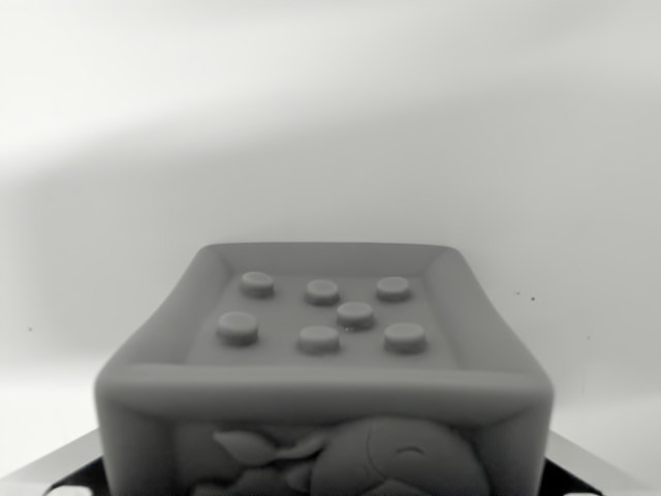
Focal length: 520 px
- how far away is the spot at (126, 404) from the camera in this shot
- 6.2 centimeters
- Work out how far the spot at (486, 395) is from the camera's viewpoint.
- 6.3 centimeters
- What depth would a depth sensor at the camera report for the spot at (558, 252)?
- 11.2 centimeters
- Any idea how far the spot at (359, 65) is from the spot at (502, 227)?
- 4.4 centimeters
